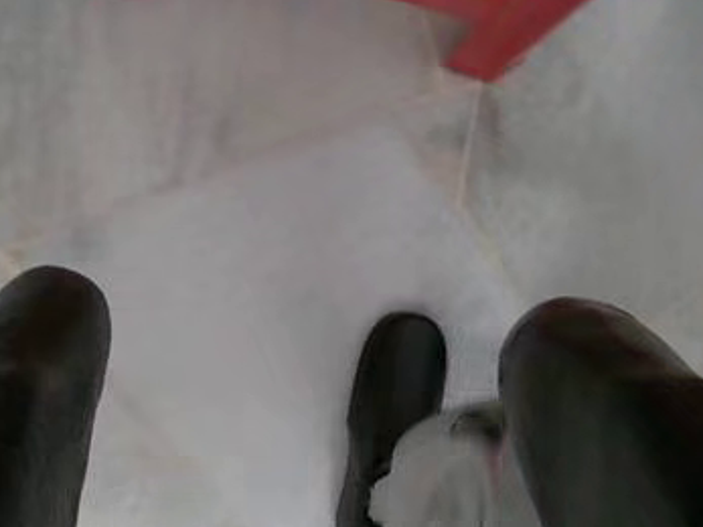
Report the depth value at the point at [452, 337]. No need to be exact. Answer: Approx. 63 cm
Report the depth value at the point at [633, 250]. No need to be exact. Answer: Approx. 66 cm
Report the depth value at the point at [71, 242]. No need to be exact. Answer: Approx. 55 cm
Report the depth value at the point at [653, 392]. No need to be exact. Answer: Approx. 8 cm
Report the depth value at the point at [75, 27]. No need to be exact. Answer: Approx. 55 cm
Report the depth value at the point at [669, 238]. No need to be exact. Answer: Approx. 67 cm
